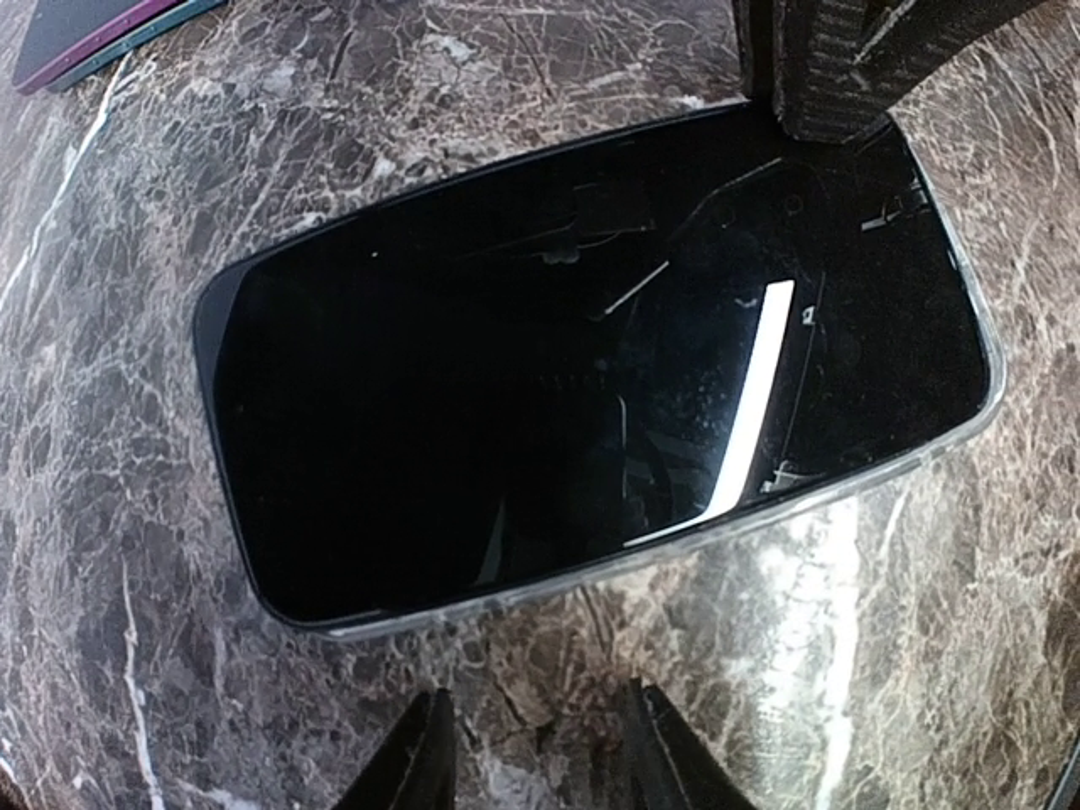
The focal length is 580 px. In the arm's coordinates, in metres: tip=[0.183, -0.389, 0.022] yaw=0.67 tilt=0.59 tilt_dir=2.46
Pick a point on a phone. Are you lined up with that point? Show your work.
Phone: pixel (500, 387)
Where the gripper would land: (547, 695)
Error right in the image ≈ -0.005 m
Error up in the image ≈ 0.056 m
Image right, in the arm's axes = (cos(yaw), sin(yaw)) = (cos(0.67), sin(0.67)) = (0.784, 0.621)
Image up, in the arm's axes = (-sin(yaw), cos(yaw)) = (-0.621, 0.784)
Move = error right * image right + error up * image up = -0.005 * (0.784, 0.621) + 0.056 * (-0.621, 0.784) = (-0.039, 0.041) m
Goal = tip + move = (0.183, -0.389) + (-0.039, 0.041) = (0.144, -0.348) m
Distance to move = sqrt((-0.039)^2 + 0.041^2) = 0.057 m
Lined up (within 0.02 m)? 0.057 >= 0.02, so no
